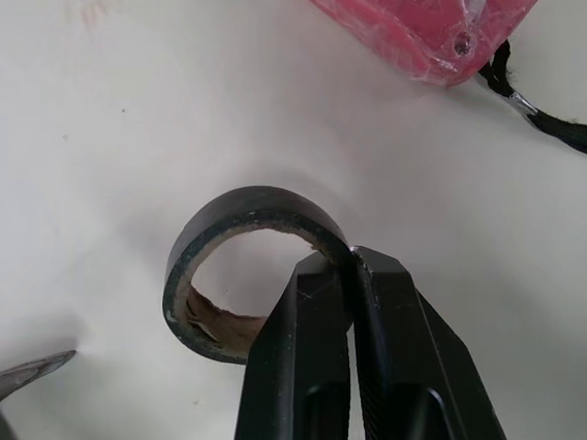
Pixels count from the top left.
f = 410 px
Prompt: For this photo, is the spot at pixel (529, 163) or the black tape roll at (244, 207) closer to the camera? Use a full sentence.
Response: In the comparison between the spot at pixel (529, 163) and the black tape roll at (244, 207), the closer to the camera is the black tape roll at (244, 207).

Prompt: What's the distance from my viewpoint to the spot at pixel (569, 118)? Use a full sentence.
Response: From the lens, the spot at pixel (569, 118) is about 10.7 cm away.

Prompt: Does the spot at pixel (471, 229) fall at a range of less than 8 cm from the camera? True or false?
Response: false

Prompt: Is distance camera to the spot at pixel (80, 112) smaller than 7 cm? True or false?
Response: false

